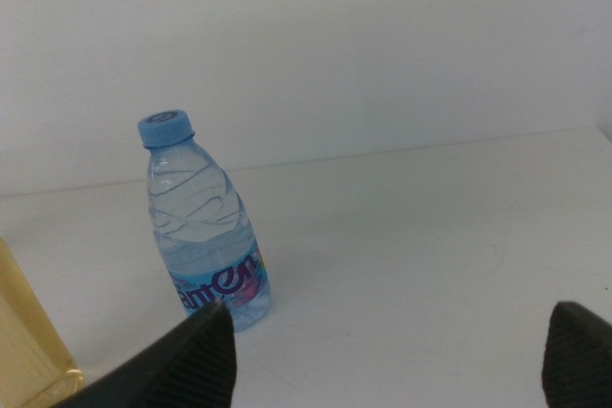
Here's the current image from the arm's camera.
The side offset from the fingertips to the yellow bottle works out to twenty-two centimetres to the left.
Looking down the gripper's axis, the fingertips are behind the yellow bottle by eighteen centimetres.
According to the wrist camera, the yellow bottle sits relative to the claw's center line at fifteen centimetres down.
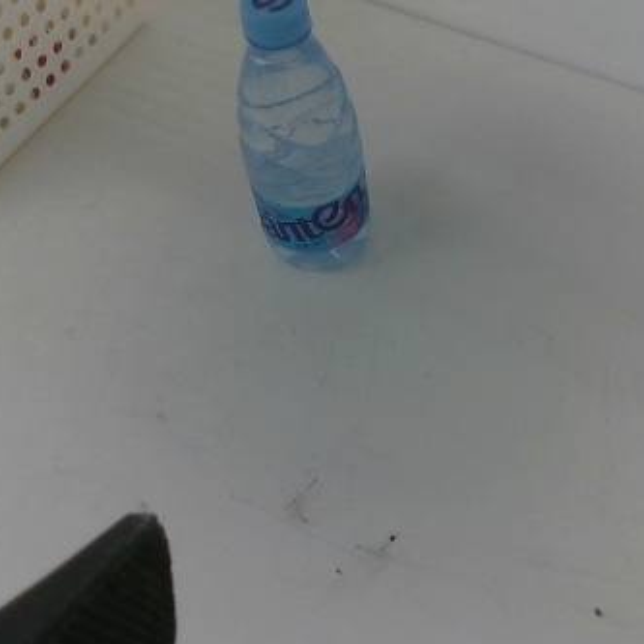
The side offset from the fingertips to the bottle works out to five centimetres to the left.
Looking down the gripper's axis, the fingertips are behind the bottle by thirty-five centimetres.
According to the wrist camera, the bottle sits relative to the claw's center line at four centimetres up.
